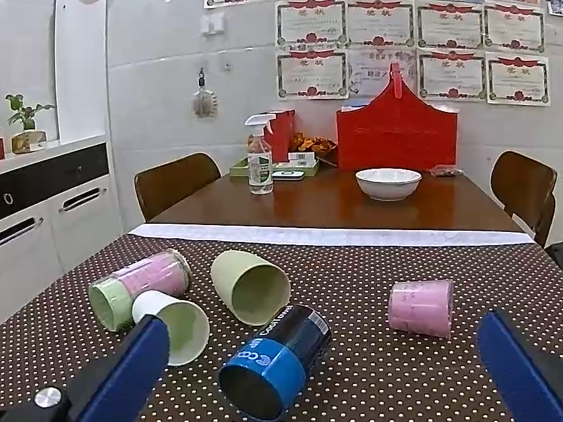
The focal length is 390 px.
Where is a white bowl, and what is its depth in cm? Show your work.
Pixel: (402, 189)
Opposite edges: (359, 184), (418, 184)
Size in pixels = 418 - 359 = 59 px
Real size ≈ 14.6 cm
Distance from the camera = focal length · real size / size in pixels = 390 · 14.6 / 59 = 96.5 cm
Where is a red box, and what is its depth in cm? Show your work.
Pixel: (395, 132)
Opposite edges: (336, 117), (457, 117)
Size in pixels = 457 - 336 = 121 px
Real size ≈ 41.6 cm
Distance from the camera = focal length · real size / size in pixels = 390 · 41.6 / 121 = 134.1 cm
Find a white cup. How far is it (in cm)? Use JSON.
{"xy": [187, 321], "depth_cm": 39.2}
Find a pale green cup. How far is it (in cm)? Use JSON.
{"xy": [253, 287], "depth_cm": 48.0}
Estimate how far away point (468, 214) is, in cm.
83.7
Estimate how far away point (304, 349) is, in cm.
33.0
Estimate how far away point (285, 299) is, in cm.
46.6
